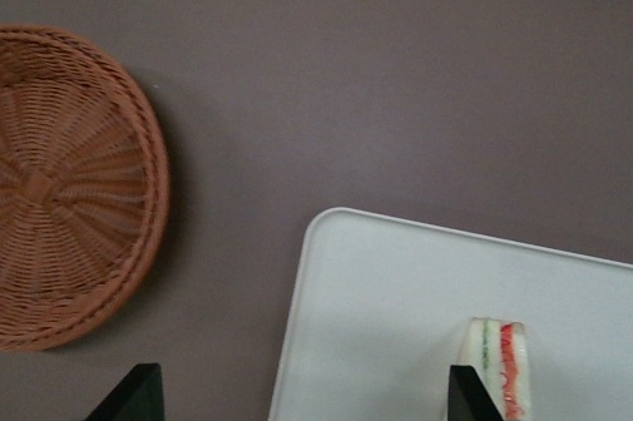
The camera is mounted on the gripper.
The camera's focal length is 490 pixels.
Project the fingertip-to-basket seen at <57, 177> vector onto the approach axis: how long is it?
31.8 cm

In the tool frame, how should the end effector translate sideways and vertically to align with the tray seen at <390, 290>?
right 5.6 cm / down 6.6 cm

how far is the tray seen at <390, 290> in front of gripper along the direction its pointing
28.8 cm

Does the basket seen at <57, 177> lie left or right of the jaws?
left

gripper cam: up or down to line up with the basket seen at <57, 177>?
up

